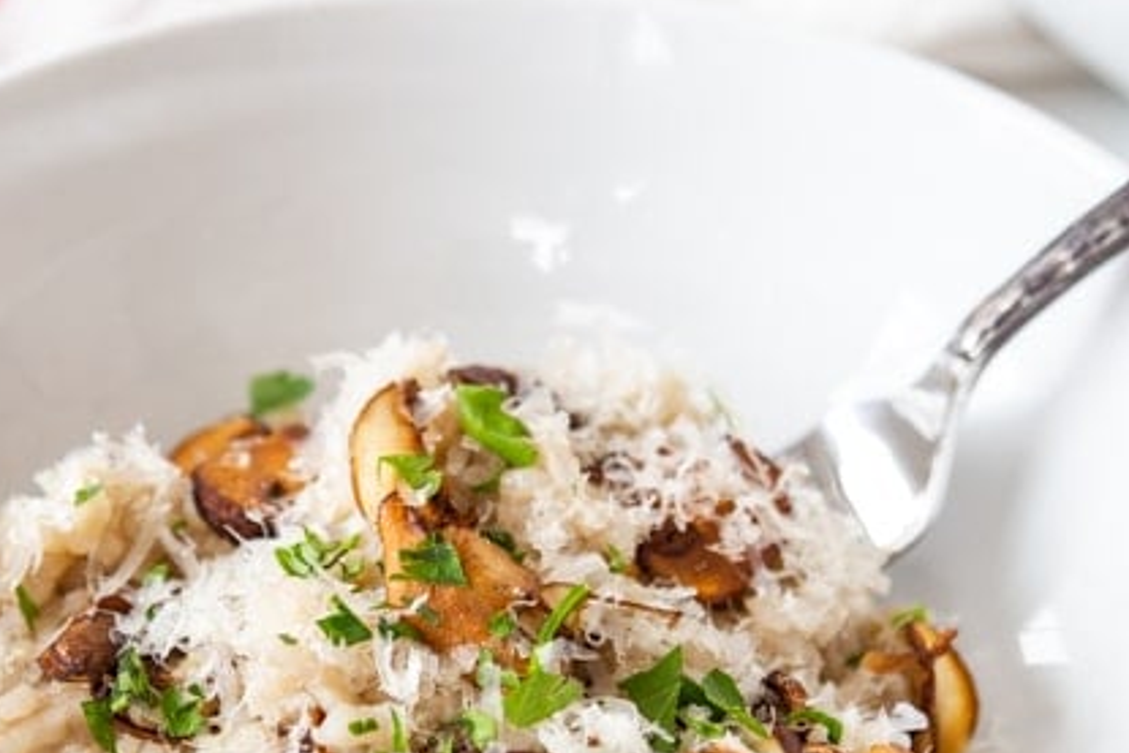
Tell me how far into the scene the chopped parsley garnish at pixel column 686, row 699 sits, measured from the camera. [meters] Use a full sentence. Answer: The estimated depth of the chopped parsley garnish at pixel column 686, row 699 from the camera is 0.543 meters.
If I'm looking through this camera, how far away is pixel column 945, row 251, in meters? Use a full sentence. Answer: From the viewpoint of this photo, pixel column 945, row 251 is 0.639 meters away.
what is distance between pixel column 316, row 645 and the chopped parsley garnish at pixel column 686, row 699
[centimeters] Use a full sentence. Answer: The 3D distance between pixel column 316, row 645 and the chopped parsley garnish at pixel column 686, row 699 comes to 5.1 centimeters.
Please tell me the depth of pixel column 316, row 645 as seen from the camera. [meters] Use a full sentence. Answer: Along the camera's viewing axis, pixel column 316, row 645 is 0.538 meters out.
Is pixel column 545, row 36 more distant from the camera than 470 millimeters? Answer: Yes
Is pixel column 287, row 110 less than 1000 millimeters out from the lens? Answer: Yes
